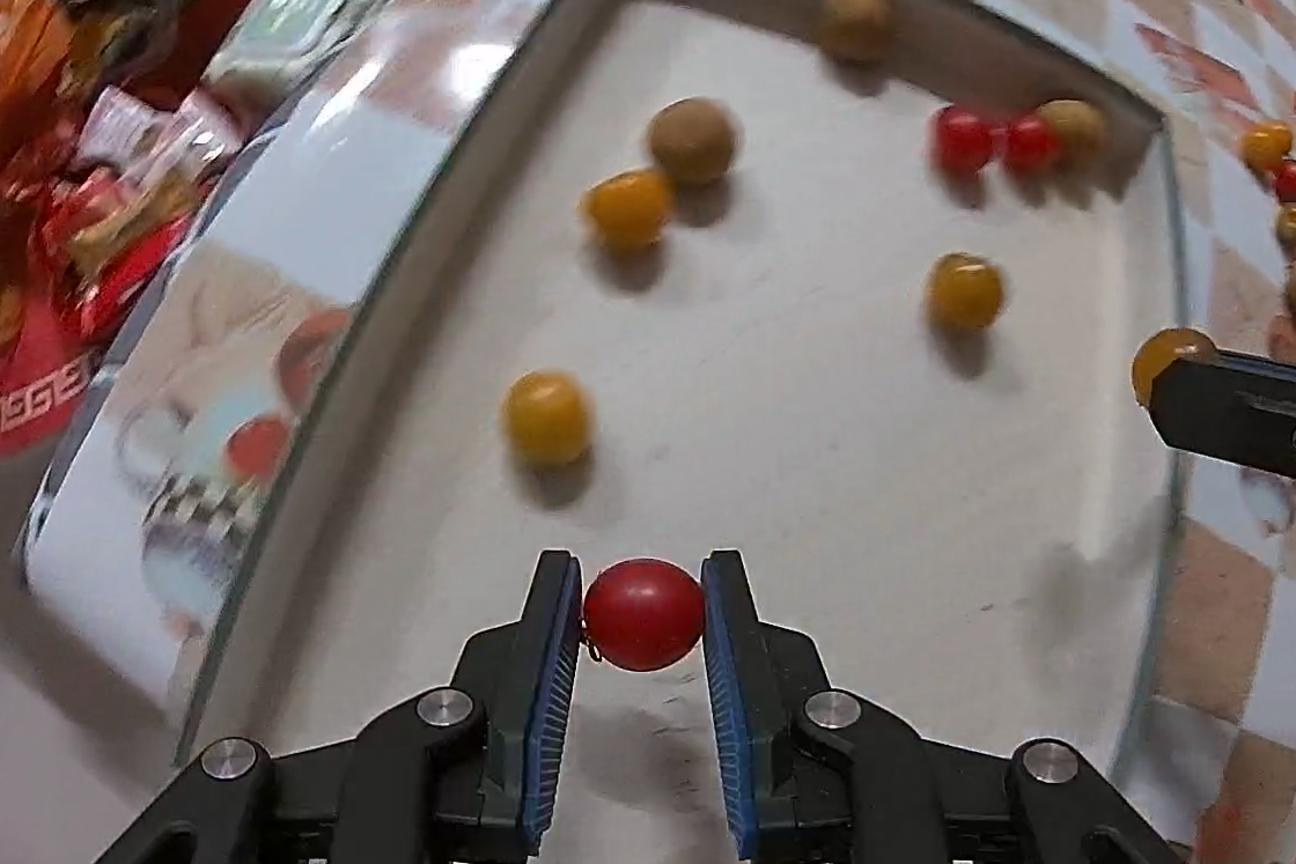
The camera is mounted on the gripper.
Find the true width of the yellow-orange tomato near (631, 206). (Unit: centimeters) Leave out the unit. 2.2
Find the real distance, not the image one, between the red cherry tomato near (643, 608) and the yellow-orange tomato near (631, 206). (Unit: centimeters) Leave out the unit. 10.3
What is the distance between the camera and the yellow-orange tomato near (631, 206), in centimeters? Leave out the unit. 17.4
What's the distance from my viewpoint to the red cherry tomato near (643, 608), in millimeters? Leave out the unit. 111
